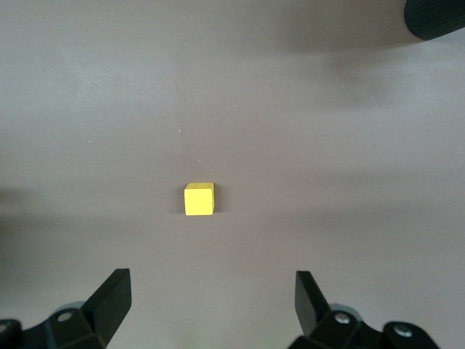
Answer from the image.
How far is the yellow block from where the fingertips are (millimetres)?
Answer: about 343 mm
